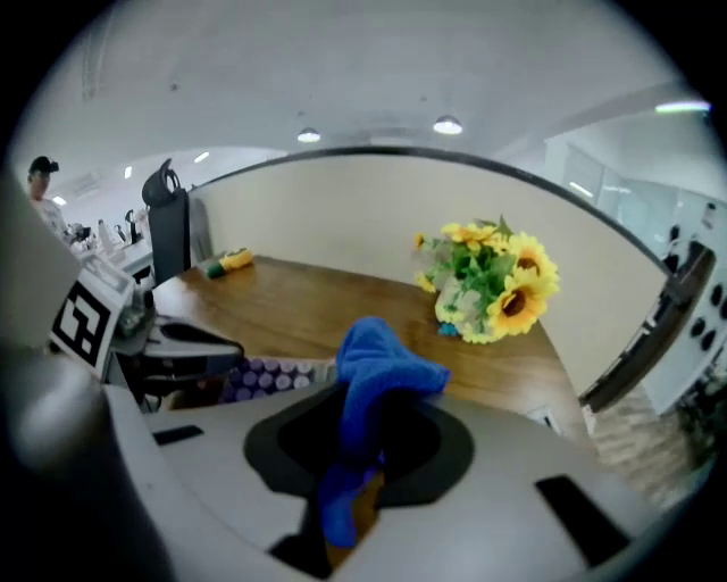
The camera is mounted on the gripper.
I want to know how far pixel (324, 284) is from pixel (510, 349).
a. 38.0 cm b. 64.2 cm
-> a. 38.0 cm
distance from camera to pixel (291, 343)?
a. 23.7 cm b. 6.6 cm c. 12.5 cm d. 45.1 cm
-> a. 23.7 cm
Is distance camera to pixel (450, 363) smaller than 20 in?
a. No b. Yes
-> b. Yes
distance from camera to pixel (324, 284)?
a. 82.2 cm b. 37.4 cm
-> b. 37.4 cm
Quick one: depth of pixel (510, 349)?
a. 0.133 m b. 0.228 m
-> b. 0.228 m
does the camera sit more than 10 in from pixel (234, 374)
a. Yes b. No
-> b. No
